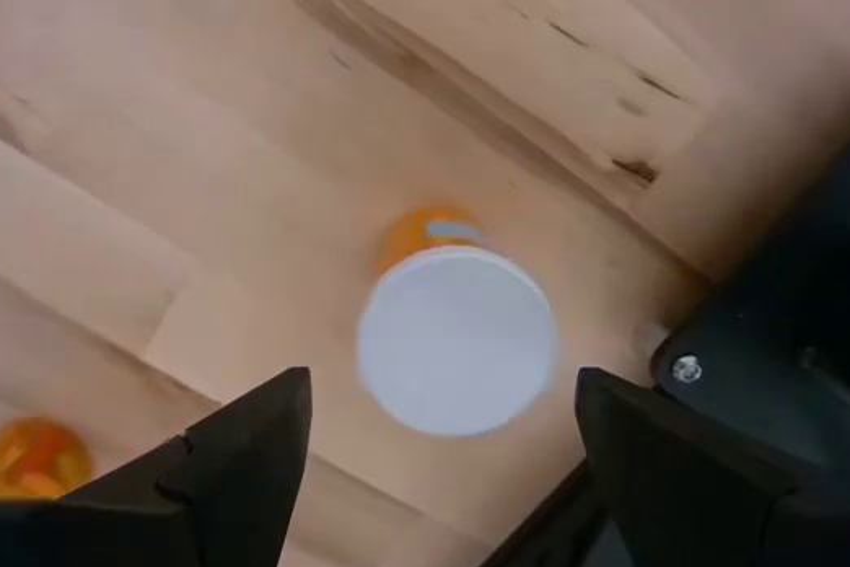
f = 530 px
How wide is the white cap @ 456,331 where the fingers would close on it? 4.3 cm wide.
